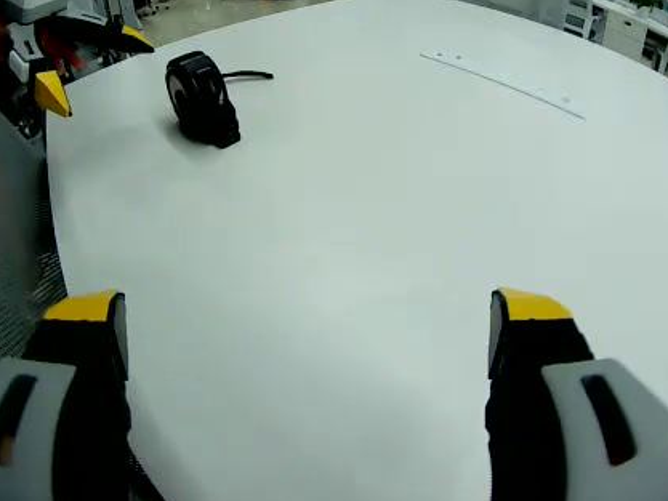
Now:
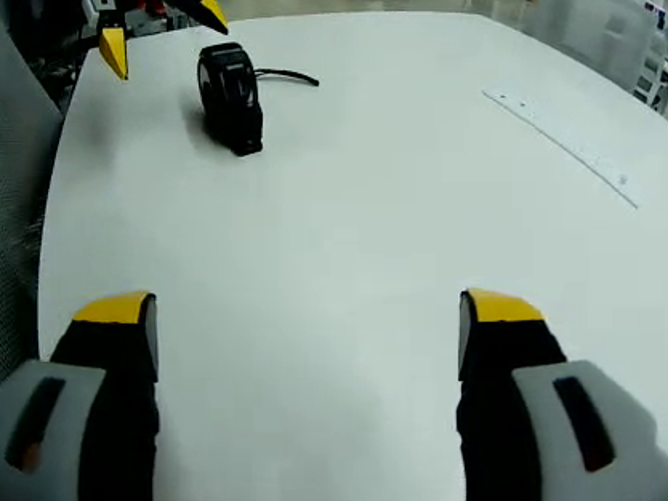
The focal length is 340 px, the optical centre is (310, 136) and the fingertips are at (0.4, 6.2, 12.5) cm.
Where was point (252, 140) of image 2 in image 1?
[232, 132]
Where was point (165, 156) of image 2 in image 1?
[151, 164]
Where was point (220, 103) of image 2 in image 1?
[194, 106]
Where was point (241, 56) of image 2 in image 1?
[206, 61]
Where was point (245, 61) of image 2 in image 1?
[211, 64]
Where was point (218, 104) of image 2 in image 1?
[192, 108]
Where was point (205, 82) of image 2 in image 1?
[178, 90]
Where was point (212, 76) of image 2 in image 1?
[184, 82]
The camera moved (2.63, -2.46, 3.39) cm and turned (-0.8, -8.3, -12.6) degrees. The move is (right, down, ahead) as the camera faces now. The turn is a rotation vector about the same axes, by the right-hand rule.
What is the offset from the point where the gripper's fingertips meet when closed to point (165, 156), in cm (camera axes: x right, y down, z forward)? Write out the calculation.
In image 1: (151, 164)
Lens distortion: small
Without the rotation = (151, 164) rotated by (0.8, 8.3, 12.6) degrees = (206, 130)
Disparity in x = 206 - 165 = 41 px
Pixels from centre = 206 - 310 = -104 px
Depth = (focal length · move right - pixels from centre · move ahead) / disparity = (340 · 2.63 - (-104) · 3.39) / 41 = (894.2 - (-352.56)) / 41 = 1246.76 / 41 = 30.4 cm
Right of the camera ≈ -13.9 cm
Down from the camera ≈ 1.8 cm
From the fingertips = (right, down, depth) - fingertips = (-13.9, 1.8, 30.4) - (0.4, 6.2, 12.5) = (-14.3, -4.4, 17.9) cm
Would closing now pinch that exact spot? no
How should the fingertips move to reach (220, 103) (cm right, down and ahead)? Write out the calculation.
In image 1: (194, 106)
Lens distortion: small
Without the rotation = (194, 106) rotated by (0.8, 8.3, 12.6) degrees = (256, 84)
Disparity in x = 256 - 220 = 36 px
Pixels from centre = 256 - 310 = -54 px
Depth = (focal length · move right - pixels from centre · move ahead) / disparity = (340 · 2.63 - (-54) · 3.39) / 36 = (894.2 - (-183.06)) / 36 = 1077.26 / 36 = 29.9 cm
Right of the camera ≈ -8.2 cm
Down from the camera ≈ -3.1 cm
From the fingertips = (right, down, depth) - fingertips = (-8.2, -3.1, 29.9) - (0.4, 6.2, 12.5) = (-8.6, -9.3, 17.4) cm
Would closing now pinch that exact spot? no
